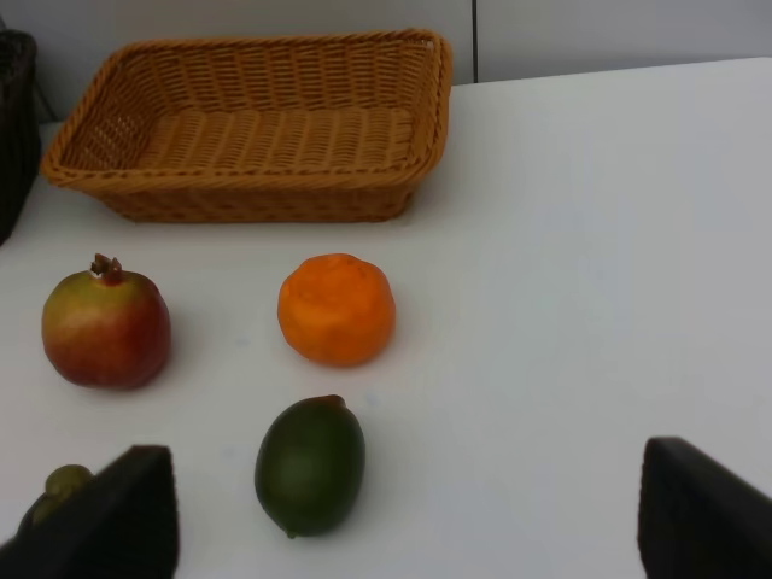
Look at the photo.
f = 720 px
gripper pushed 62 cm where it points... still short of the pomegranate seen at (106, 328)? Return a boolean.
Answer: false
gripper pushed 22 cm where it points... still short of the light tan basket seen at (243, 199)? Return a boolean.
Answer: true
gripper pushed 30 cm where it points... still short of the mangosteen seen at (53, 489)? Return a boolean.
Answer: false
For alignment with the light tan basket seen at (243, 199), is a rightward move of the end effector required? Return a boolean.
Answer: false
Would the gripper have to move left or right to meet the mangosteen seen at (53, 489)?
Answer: From what I can see, left.
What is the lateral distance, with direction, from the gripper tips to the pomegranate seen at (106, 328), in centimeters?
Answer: 16.4 cm to the left, roughly.
